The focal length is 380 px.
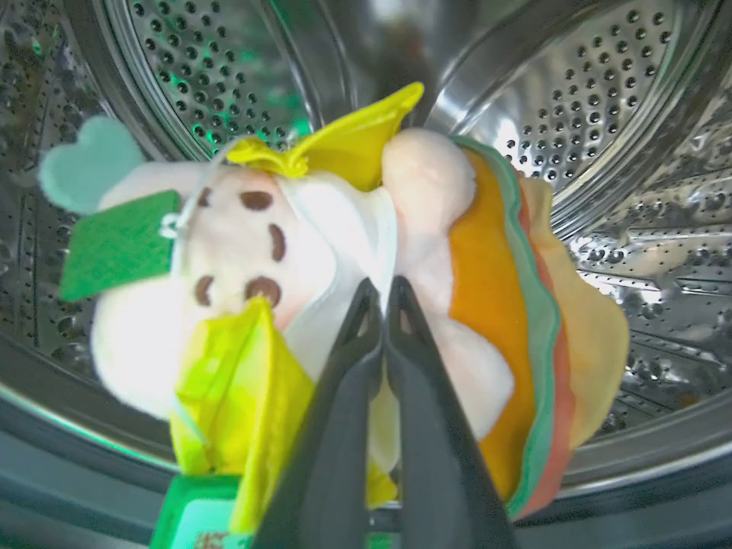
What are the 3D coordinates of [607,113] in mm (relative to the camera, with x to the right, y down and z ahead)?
(230, -154, 333)

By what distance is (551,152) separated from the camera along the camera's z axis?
36.3cm

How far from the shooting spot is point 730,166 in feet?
0.82

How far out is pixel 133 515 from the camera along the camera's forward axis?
129 mm

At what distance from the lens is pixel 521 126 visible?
0.36 meters

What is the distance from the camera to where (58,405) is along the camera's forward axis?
133mm

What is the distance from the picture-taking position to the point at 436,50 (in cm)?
31.9

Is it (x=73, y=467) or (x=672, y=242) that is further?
(x=672, y=242)

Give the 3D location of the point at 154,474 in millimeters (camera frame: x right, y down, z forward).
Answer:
(-76, 72, 139)

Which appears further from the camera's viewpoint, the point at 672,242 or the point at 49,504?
the point at 672,242

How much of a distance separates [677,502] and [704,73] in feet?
1.17

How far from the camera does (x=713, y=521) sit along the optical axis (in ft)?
0.33

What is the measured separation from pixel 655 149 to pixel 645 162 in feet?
0.05

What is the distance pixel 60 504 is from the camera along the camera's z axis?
0.392ft

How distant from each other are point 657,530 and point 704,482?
0.02 meters

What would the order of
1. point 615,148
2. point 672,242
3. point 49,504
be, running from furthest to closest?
point 615,148
point 672,242
point 49,504

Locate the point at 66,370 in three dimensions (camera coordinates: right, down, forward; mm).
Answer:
(-109, 35, 141)

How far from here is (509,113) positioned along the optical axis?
1.154ft

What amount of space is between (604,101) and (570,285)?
0.31 metres

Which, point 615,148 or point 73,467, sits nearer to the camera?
point 73,467

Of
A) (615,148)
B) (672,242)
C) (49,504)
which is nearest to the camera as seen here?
(49,504)

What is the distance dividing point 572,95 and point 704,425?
0.32 meters

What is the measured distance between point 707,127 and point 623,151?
68 mm
